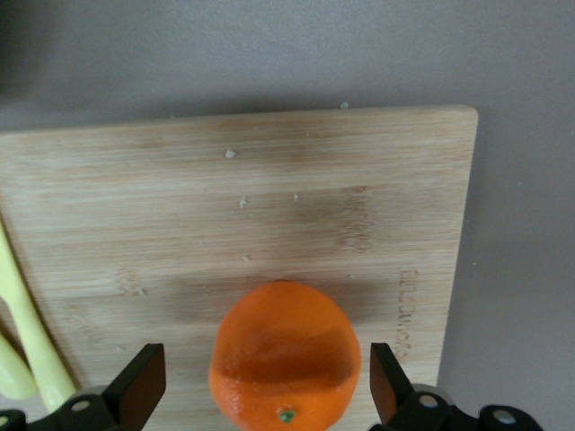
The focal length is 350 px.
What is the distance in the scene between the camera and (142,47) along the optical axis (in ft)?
0.51

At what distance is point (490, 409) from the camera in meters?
0.10

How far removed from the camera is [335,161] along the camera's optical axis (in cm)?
16.4

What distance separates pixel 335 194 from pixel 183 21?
0.338 ft

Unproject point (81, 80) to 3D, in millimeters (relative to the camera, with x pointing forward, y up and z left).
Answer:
(159, 64, 97)

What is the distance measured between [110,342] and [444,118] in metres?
0.22

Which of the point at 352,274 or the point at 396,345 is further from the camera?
the point at 396,345

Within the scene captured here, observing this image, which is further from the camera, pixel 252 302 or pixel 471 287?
pixel 471 287

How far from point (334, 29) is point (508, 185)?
0.402 feet

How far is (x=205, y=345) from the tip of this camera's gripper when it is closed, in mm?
60

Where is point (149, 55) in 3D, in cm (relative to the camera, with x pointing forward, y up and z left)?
(15.6, 7.4, 6.4)

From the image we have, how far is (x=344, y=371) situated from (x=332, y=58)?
14.1 centimetres

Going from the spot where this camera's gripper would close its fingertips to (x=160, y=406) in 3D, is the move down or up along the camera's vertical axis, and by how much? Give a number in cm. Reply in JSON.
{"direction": "down", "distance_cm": 6.1}

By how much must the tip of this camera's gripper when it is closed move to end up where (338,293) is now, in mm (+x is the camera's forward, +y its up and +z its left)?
(29, 21, -37)

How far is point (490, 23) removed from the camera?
155 millimetres

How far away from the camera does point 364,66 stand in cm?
16.1

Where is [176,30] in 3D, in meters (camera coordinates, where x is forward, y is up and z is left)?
(0.153, 0.083, 0.050)

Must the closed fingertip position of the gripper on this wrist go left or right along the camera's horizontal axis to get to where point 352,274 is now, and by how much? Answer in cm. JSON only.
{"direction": "right", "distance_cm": 4.4}

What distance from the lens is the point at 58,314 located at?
0.20 meters

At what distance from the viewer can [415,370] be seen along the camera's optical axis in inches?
8.60

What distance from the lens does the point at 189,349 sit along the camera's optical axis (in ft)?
0.68

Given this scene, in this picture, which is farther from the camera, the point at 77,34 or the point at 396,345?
the point at 396,345

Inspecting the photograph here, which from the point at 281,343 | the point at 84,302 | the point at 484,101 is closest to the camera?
the point at 281,343

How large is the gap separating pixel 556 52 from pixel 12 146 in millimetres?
255

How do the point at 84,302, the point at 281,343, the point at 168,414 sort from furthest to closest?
1. the point at 168,414
2. the point at 84,302
3. the point at 281,343

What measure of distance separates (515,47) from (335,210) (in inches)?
4.40

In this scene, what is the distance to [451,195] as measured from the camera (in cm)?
17.2
